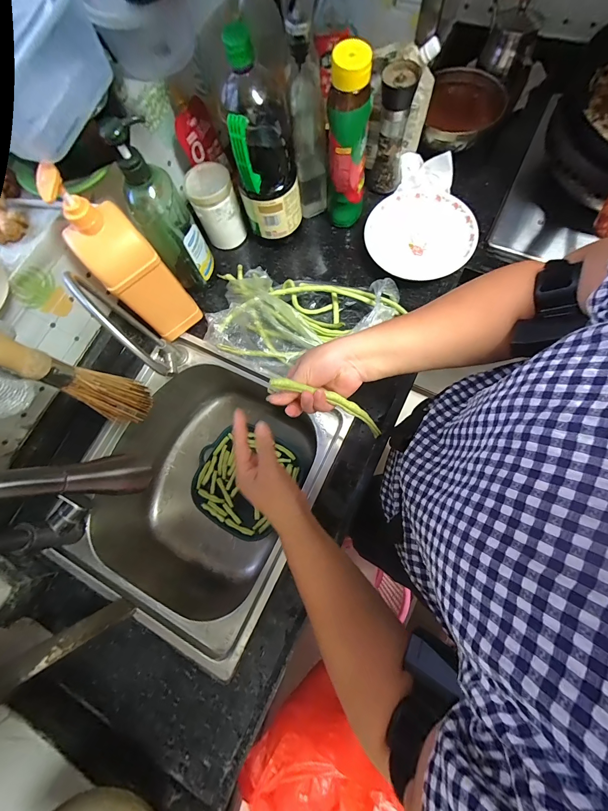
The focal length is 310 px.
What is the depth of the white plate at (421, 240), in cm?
59.0
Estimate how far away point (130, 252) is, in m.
0.44
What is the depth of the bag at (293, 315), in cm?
54.8
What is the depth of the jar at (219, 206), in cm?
59.6
